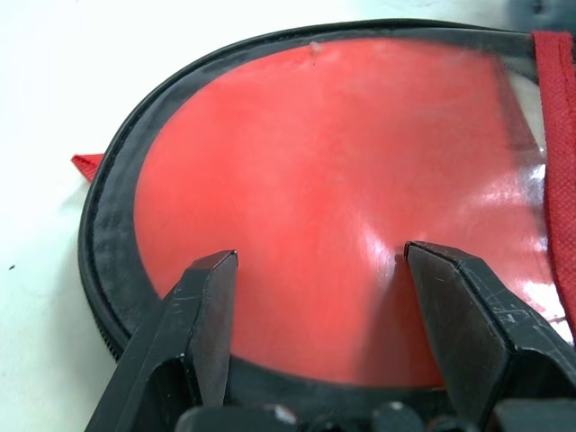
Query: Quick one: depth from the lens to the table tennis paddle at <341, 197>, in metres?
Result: About 0.123 metres
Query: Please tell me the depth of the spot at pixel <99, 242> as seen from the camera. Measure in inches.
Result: About 4.6 inches
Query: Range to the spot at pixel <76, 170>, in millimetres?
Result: About 145 millimetres
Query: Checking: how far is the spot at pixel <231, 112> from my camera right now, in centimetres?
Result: About 15.2 centimetres
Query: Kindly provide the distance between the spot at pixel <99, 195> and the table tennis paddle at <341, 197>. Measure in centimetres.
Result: About 8.6 centimetres
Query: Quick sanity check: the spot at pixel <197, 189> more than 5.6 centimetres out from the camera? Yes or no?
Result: Yes
